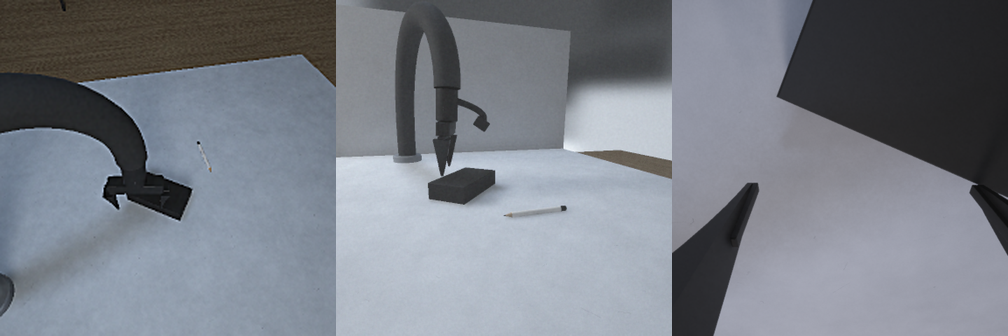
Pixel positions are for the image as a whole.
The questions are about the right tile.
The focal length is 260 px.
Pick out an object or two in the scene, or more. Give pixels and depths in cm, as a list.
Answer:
- box (972,87): 9.5 cm

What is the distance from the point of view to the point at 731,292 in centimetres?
21.6

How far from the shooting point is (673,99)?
0.123 meters

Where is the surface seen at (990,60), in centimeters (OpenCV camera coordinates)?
(4.9, -3.5, 9.1)

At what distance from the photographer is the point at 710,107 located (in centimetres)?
12.7

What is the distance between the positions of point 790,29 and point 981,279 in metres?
0.228

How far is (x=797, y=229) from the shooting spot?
7.00 inches

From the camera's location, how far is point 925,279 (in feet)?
0.714

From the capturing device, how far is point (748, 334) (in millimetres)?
259

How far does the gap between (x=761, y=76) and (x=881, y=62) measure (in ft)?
0.195

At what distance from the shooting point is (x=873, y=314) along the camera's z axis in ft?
0.804

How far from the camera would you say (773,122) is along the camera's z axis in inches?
5.25

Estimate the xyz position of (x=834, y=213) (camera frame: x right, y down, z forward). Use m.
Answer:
(-0.004, 0.030, 0.171)

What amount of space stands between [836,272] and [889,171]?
101 millimetres

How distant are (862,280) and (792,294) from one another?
62 mm
